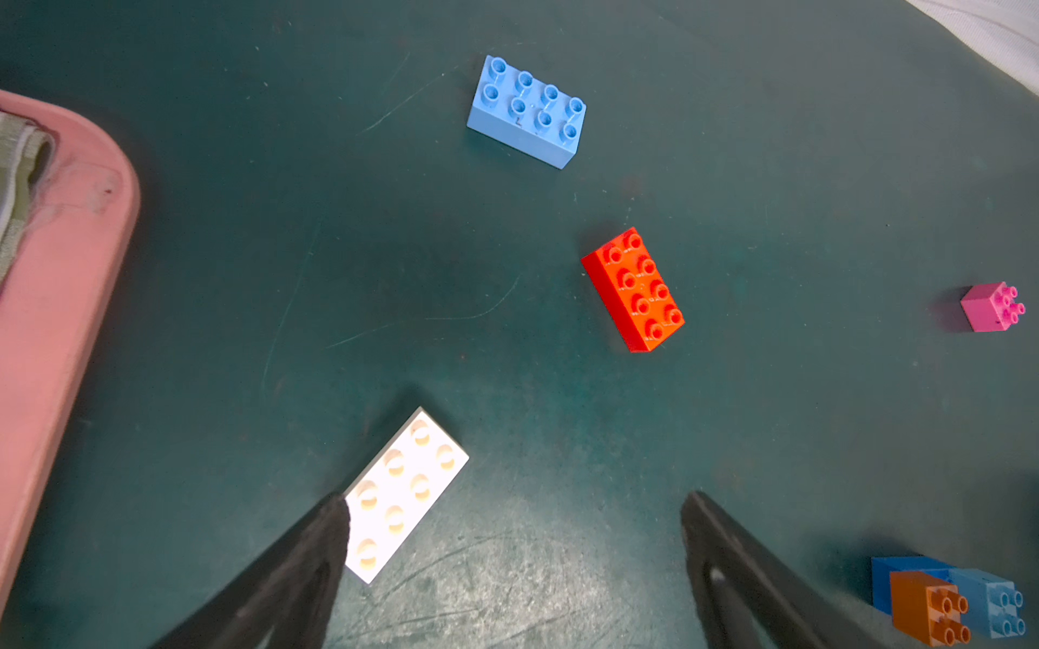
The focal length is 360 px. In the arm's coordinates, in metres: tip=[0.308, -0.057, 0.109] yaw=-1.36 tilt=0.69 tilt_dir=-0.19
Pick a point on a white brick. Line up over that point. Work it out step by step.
White brick: at (404, 494)
Spot straight below the gripper: (464, 459)
Offset right in the image ~ -0.026 m
Offset up in the image ~ -0.013 m
Image right, in the arm's axes = (cos(yaw), sin(yaw)) = (cos(-1.36), sin(-1.36)) = (0.209, -0.978)
Image up, in the arm's axes = (-sin(yaw), cos(yaw)) = (0.978, 0.209)
Move = offset right * image right + offset up * image up = -0.026 * (0.209, -0.978) + (-0.013) * (0.978, 0.209) = (-0.018, 0.023) m
Target = tip + move = (0.308, -0.057) + (-0.018, 0.023) = (0.290, -0.034) m
Distance to move = sqrt((-0.018)**2 + 0.023**2) = 0.029 m
Lined up to begin with (within 0.02 m)? 0.029 >= 0.02, so no
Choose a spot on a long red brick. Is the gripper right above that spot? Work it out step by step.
Long red brick: at (632, 289)
Spot straight below the gripper: (464, 459)
Offset right in the image ~ 0.095 m
Offset up in the image ~ 0.081 m
Image right, in the arm's axes = (cos(yaw), sin(yaw)) = (cos(-1.36), sin(-1.36)) = (0.209, -0.978)
Image up, in the arm's axes = (-sin(yaw), cos(yaw)) = (0.978, 0.209)
Move = offset right * image right + offset up * image up = 0.095 * (0.209, -0.978) + 0.081 * (0.978, 0.209) = (0.099, -0.076) m
Target = tip + move = (0.308, -0.057) + (0.099, -0.076) = (0.407, -0.133) m
Distance to move = sqrt(0.099**2 + (-0.076)**2) = 0.125 m
Lined up (within 0.02 m)? 0.125 >= 0.02, so no
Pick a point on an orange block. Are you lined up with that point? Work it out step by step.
Orange block: at (927, 607)
Spot straight below the gripper: (464, 459)
Offset right in the image ~ 0.282 m
Offset up in the image ~ -0.097 m
Image right, in the arm's axes = (cos(yaw), sin(yaw)) = (cos(-1.36), sin(-1.36)) = (0.209, -0.978)
Image up, in the arm's axes = (-sin(yaw), cos(yaw)) = (0.978, 0.209)
Move = offset right * image right + offset up * image up = 0.282 * (0.209, -0.978) + (-0.097) * (0.978, 0.209) = (-0.036, -0.296) m
Target = tip + move = (0.308, -0.057) + (-0.036, -0.296) = (0.272, -0.353) m
Distance to move = sqrt((-0.036)**2 + (-0.296)**2) = 0.298 m
Lined up (within 0.02 m)? 0.298 >= 0.02, so no
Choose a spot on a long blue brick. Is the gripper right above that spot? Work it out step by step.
Long blue brick: at (525, 112)
Spot straight below the gripper: (464, 459)
Offset right in the image ~ 0.030 m
Offset up in the image ~ 0.169 m
Image right, in the arm's axes = (cos(yaw), sin(yaw)) = (cos(-1.36), sin(-1.36)) = (0.209, -0.978)
Image up, in the arm's axes = (-sin(yaw), cos(yaw)) = (0.978, 0.209)
Move = offset right * image right + offset up * image up = 0.030 * (0.209, -0.978) + 0.169 * (0.978, 0.209) = (0.172, 0.006) m
Target = tip + move = (0.308, -0.057) + (0.172, 0.006) = (0.480, -0.051) m
Distance to move = sqrt(0.172**2 + 0.006**2) = 0.172 m
Lined up (within 0.02 m)? 0.172 >= 0.02, so no
